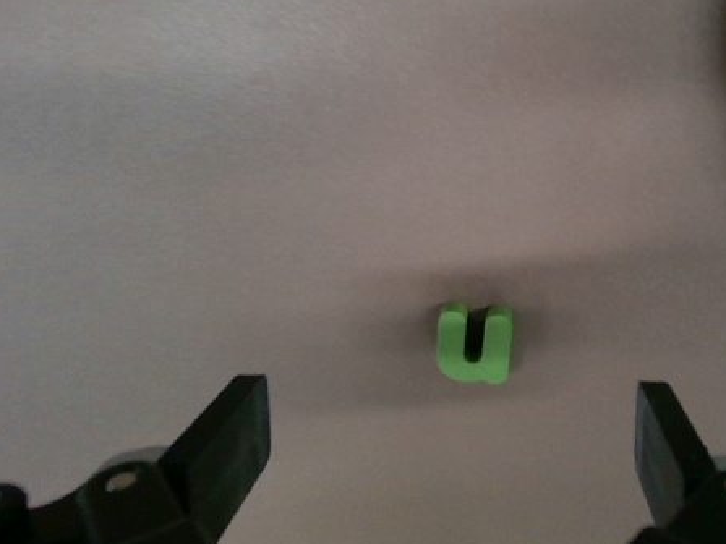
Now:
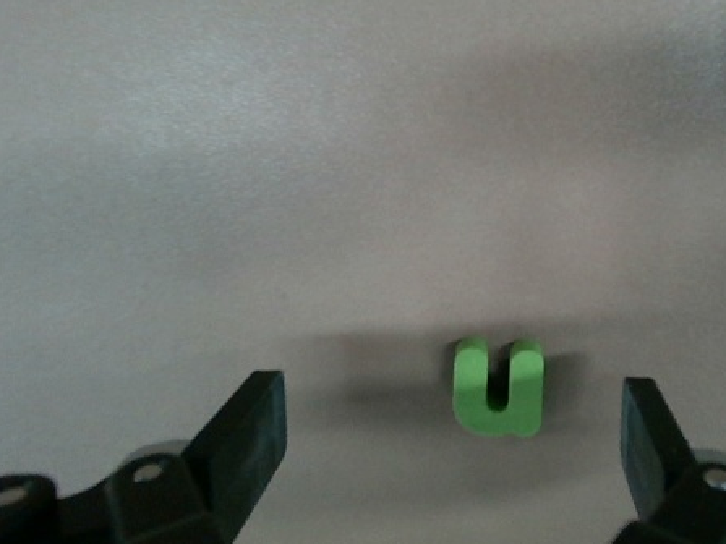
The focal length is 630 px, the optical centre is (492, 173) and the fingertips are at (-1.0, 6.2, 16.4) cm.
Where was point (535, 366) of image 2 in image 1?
[506, 327]
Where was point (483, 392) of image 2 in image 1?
[462, 346]
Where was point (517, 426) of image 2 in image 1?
[488, 375]
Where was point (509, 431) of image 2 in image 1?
[481, 378]
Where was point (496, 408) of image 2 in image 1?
[472, 360]
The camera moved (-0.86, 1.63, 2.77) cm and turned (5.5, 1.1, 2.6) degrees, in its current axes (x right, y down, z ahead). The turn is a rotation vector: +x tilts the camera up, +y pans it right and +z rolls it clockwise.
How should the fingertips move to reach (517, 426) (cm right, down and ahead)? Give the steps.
Same point in image 1: (488, 375)
Lens distortion: small
With the camera's turn undone = (488, 375) rotated by (-5.5, -1.1, -2.6) degrees = (486, 444)
Parallax in x = 486 - 517 = -31 px
Pixels from centre = 486 - 492 = -6 px
Depth = (focal length × move right - pixels from centre × move ahead) / parallax = (630 × (-0.86) - (-6) × 2.77) / (-31) = (-541.8 - (-16.62)) / (-31) = -525.18 / (-31) = 16.9 cm
Right of the camera = (x - centre x) × depth / focal length = (517 - 492) × 16.9 / 630 = 0.7 cm
Down from the camera = (y - centre y) × depth / focal length = (426 - 173) × 16.9 / 630 = 6.8 cm
Offset = (right, down, depth) - fingertips = (0.7, 6.8, 16.9) - (-1.0, 6.2, 16.4) = (1.7, 0.6, 0.5) cm
Would the fingertips close on that exact spot? yes
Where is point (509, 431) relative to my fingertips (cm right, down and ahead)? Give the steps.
Same point in image 1: (481, 378)
Lens distortion: small
With the camera's turn undone = (481, 378) rotated by (-5.5, -1.1, -2.6) degrees = (479, 448)
Parallax in x = 479 - 509 = -30 px
Pixels from centre = 479 - 492 = -13 px
Depth = (focal length × move right - pixels from centre × move ahead) / parallax = (630 × (-0.86) - (-13) × 2.77) / (-30) = (-541.8 - (-36.01)) / (-30) = -505.79 / (-30) = 16.9 cm
Right of the camera = (x - centre x) × depth / focal length = (509 - 492) × 16.9 / 630 = 0.5 cm
Down from the camera = (y - centre y) × depth / focal length = (431 - 173) × 16.9 / 630 = 6.9 cm
Offset = (right, down, depth) - fingertips = (0.5, 6.9, 16.9) - (-1.0, 6.2, 16.4) = (1.5, 0.7, 0.5) cm
Would the fingertips close on that exact spot? yes
